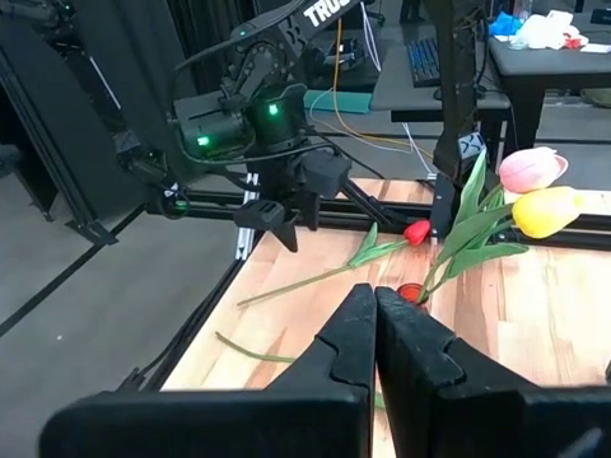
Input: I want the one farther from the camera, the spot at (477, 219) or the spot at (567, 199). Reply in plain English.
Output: I think the spot at (477, 219).
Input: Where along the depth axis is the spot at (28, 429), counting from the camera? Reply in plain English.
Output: About 147.5 cm.
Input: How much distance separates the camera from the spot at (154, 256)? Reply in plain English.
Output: Estimated at 220.5 cm.
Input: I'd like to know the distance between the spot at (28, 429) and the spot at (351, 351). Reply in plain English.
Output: approx 182.1 cm
